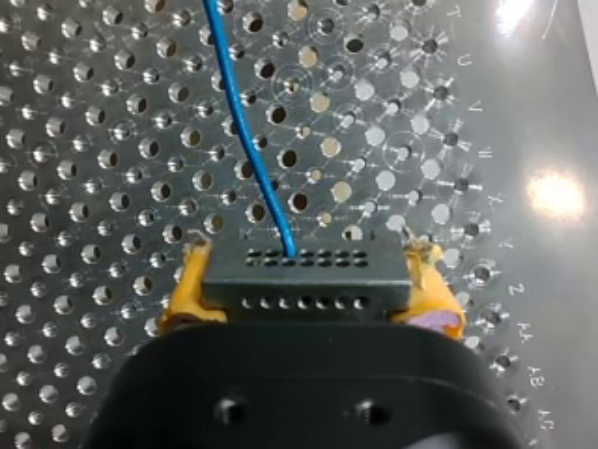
<question>How do the surface at (x=12, y=238) and the black connector located at (x=305, y=270) compare, which is closer to the camera? Reply in plain English.</question>
<answer>Weighing the surface at (x=12, y=238) against the black connector located at (x=305, y=270) for camera distance, the nearer is the black connector located at (x=305, y=270).</answer>
<question>Which one's nearer, the surface at (x=42, y=201) or the surface at (x=322, y=360)? Reply in plain English.</question>
<answer>Comparing how far the surface at (x=42, y=201) and the surface at (x=322, y=360) are from the camera, the nearer is the surface at (x=322, y=360).</answer>
<question>What depth would a depth sensor at the camera report for the surface at (x=6, y=296) in meters? Reply in plain English.</question>
<answer>Relative to the camera, the surface at (x=6, y=296) sits at a depth of 0.270 m.</answer>
<question>Estimate the true distance between the surface at (x=165, y=107) and the black connector located at (x=305, y=270). Report lengths in meters. Reply in plain English.</question>
<answer>The direct distance between the surface at (x=165, y=107) and the black connector located at (x=305, y=270) works out to 0.165 m.</answer>
<question>Between the surface at (x=42, y=201) and the surface at (x=322, y=360), what's the distance in meters? Reply in plain English.</question>
<answer>Measured point to point, the surface at (x=42, y=201) and the surface at (x=322, y=360) are 0.224 m apart.</answer>
<question>Range to the surface at (x=14, y=86) in meters? Reply in plain English.</question>
<answer>The surface at (x=14, y=86) sits 0.261 m from the camera.</answer>
<question>what depth is the surface at (x=384, y=94) at
Report lengths in meters. Reply in plain English.</question>
<answer>The distance from the camera to the surface at (x=384, y=94) comes out to 0.243 m.</answer>
